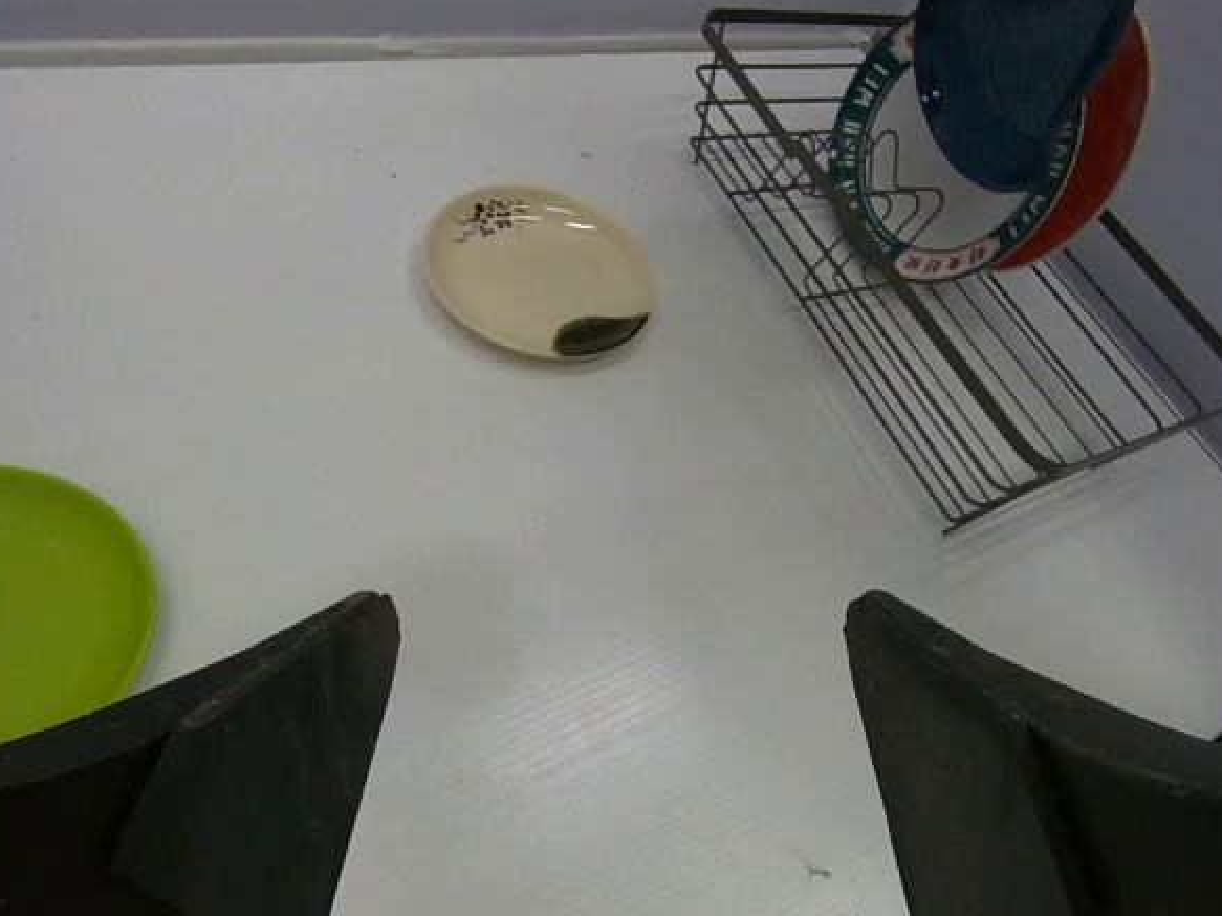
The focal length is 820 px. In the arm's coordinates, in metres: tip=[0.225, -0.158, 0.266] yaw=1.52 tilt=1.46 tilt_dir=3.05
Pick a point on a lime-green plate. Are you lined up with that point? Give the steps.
Lime-green plate: pixel (68, 606)
Going straight down, the gripper lands at: (463, 849)
Offset right in the image: about -0.182 m
Offset up in the image: about 0.088 m
Image right, in the arm's axes = (cos(yaw), sin(yaw)) = (cos(1.52), sin(1.52)) = (0.051, 0.999)
Image up, in the arm's axes = (-sin(yaw), cos(yaw)) = (-0.999, 0.051)
Move = offset right * image right + offset up * image up = -0.182 * (0.051, 0.999) + 0.088 * (-0.999, 0.051) = (-0.097, -0.177) m
New position = tip + move = (0.225, -0.158) + (-0.097, -0.177) = (0.128, -0.335) m
Length of the move = sqrt((-0.097)^2 + (-0.177)^2) = 0.202 m
Lined up (within 0.02 m)? 0.202 >= 0.02, so no
